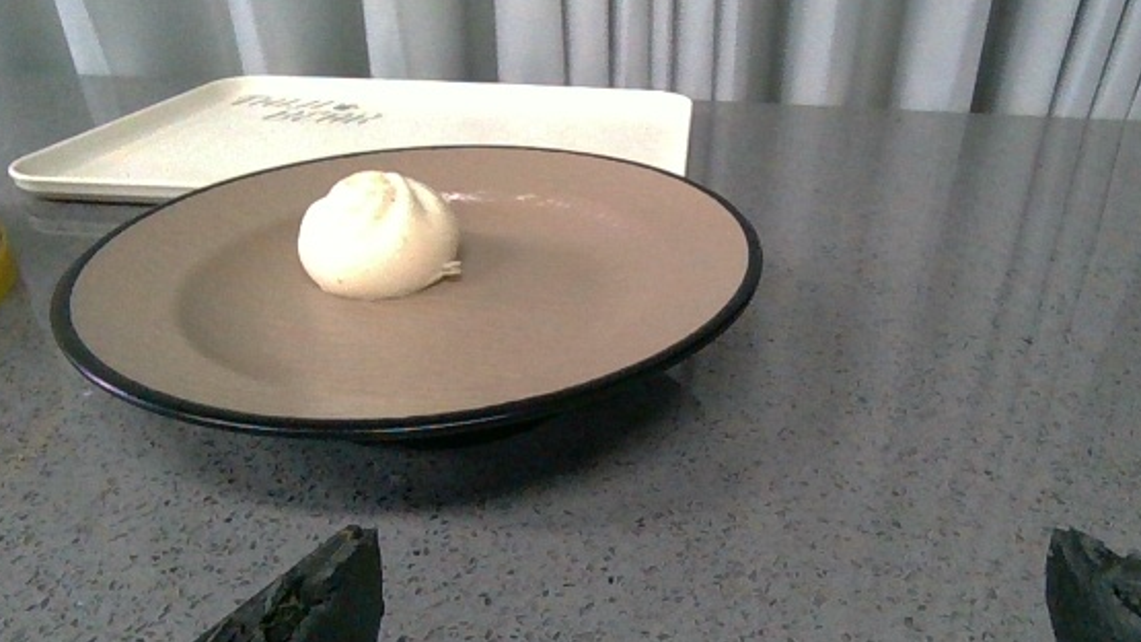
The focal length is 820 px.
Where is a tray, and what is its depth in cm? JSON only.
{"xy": [233, 126], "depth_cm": 58.9}
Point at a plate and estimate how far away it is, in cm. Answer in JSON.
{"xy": [609, 266], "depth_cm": 32.4}
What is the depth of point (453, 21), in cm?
69.6
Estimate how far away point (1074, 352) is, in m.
0.32
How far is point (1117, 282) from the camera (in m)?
0.38
